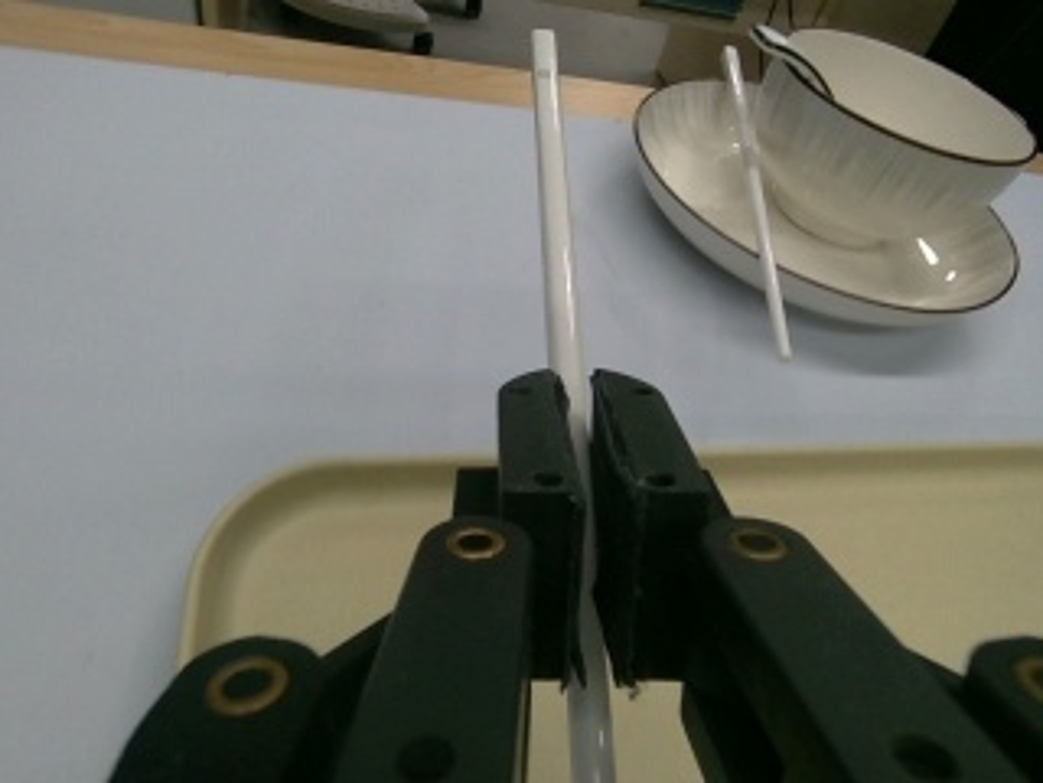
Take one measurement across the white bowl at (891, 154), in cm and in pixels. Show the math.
True size: about 10.2 cm
Opposite edges: (760, 91), (988, 204)
Size in the image = sqrt((988 - 760)^2 + (204 - 91)^2) = 254 px
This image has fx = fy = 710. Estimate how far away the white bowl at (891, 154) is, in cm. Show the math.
Depth = focal length * true size / size in the image = 710 * 10.2 / 254 = 28.5 cm
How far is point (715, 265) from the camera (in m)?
0.31
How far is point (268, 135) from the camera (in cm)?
30.7
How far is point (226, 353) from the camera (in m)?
0.22
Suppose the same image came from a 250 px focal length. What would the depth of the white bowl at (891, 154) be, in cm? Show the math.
Depth = focal length * true size / size in the image = 250 * 10.2 / 254 = 10.0 cm
